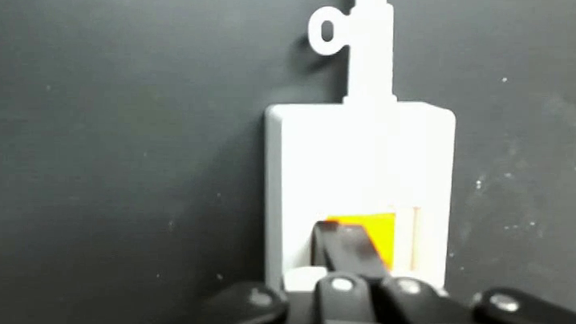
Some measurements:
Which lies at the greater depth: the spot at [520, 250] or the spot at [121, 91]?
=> The spot at [520, 250]
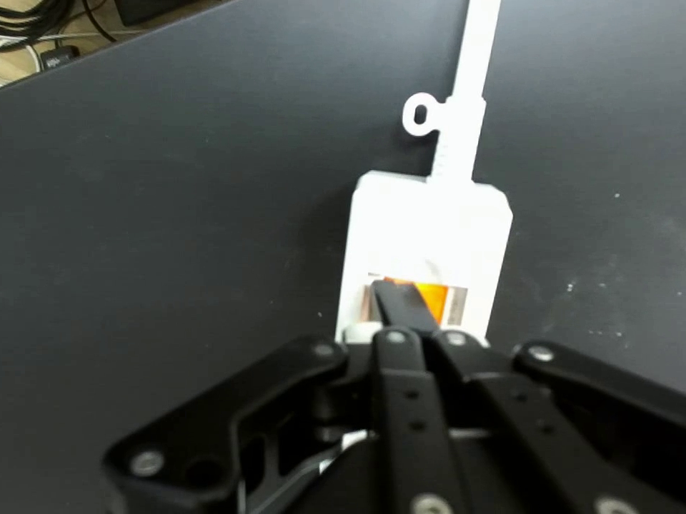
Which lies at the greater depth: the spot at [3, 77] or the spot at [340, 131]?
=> The spot at [3, 77]
